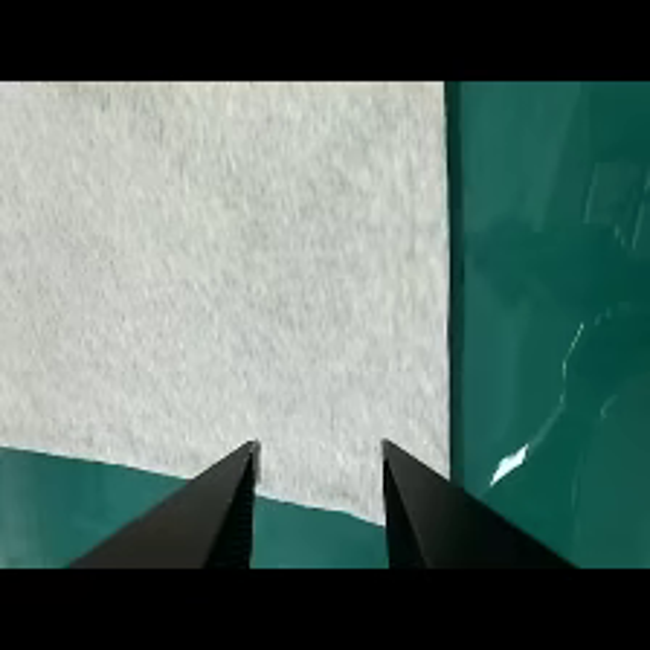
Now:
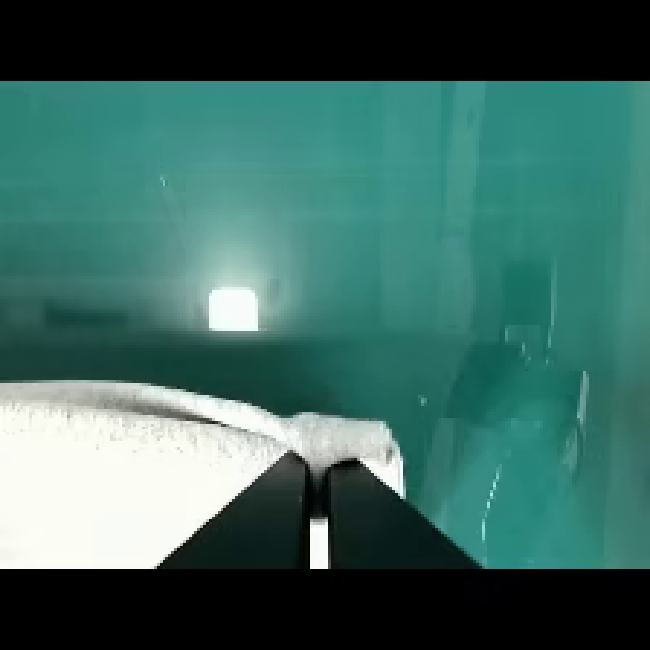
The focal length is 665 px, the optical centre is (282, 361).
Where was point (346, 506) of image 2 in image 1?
on the gripper
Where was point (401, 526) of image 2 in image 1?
on the gripper
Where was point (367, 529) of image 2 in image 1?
on the gripper
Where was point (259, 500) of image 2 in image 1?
on the gripper
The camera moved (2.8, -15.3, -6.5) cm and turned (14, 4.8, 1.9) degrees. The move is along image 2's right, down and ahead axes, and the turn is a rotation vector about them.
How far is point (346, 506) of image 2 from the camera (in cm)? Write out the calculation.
Same point in image 1: it moves with the camera, so can't triangulate
Depth: about 12.7 cm
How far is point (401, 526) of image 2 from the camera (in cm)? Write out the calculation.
Same point in image 1: it moves with the camera, so can't triangulate
Depth: about 11.6 cm
